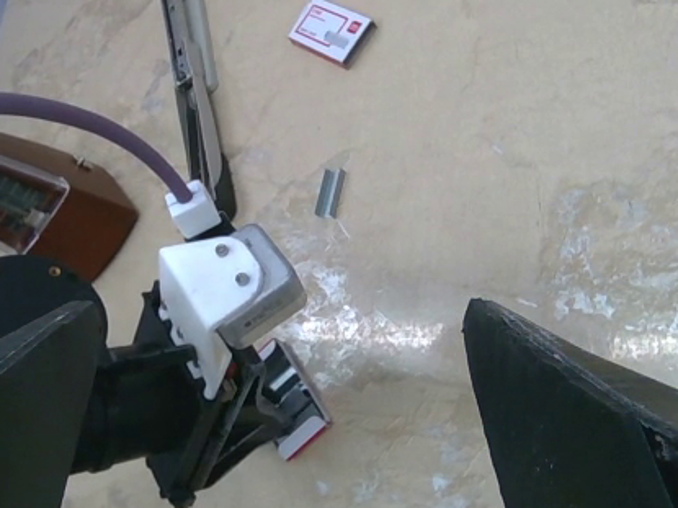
How far is pixel (x=370, y=97) from me, looking through this camera?
Estimated at 0.468 m.
please estimate depth for the staples at (x=329, y=191)
Somewhere near 0.461 m.
Camera-to-pixel (x=254, y=427) range?
0.367 m, roughly.
Please give distance of pixel (x=370, y=97) from the staples at (x=329, y=191).
About 0.076 m apart.
Estimate how far pixel (x=543, y=485) lies from pixel (x=142, y=271) in the physical scene.
Approximately 0.474 m.
how far away is pixel (x=209, y=397) from pixel (x=4, y=71)
It comes to 0.673 m.
If I'm looking through this camera, how far away is pixel (x=4, y=71)?
That's 0.775 m.
I'd like the distance from the camera to pixel (x=142, y=271).
Close to 0.536 m.
